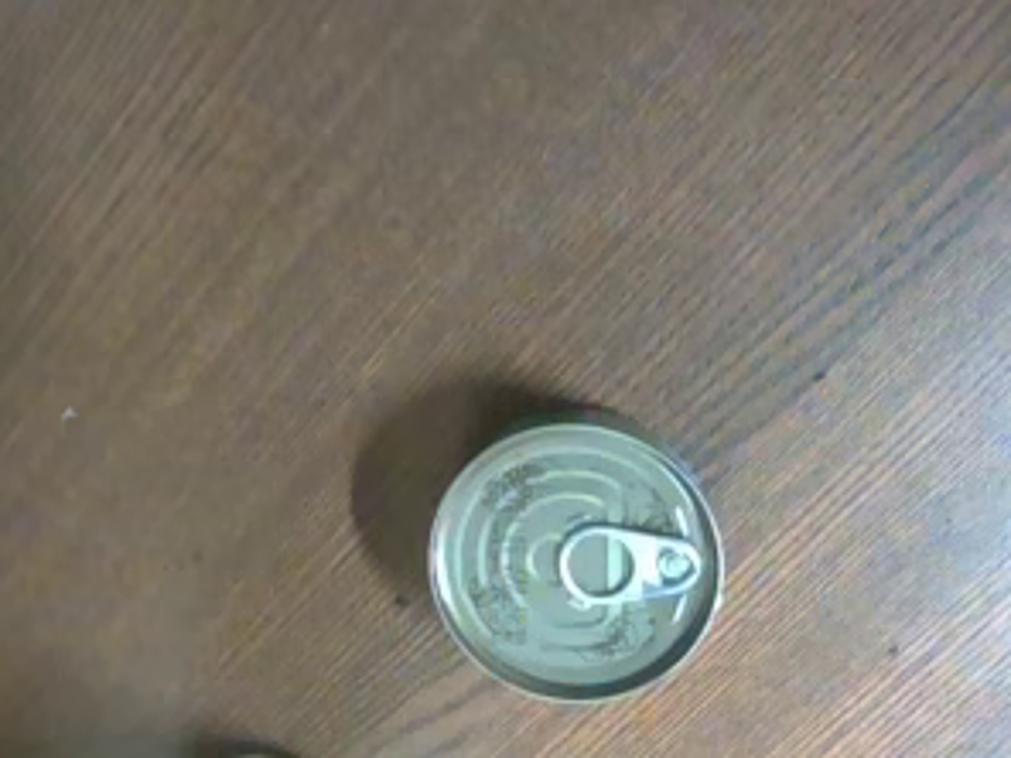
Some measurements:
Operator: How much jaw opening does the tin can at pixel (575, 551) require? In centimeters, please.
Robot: Roughly 7cm.
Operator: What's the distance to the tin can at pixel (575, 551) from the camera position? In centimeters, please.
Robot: Roughly 29cm.
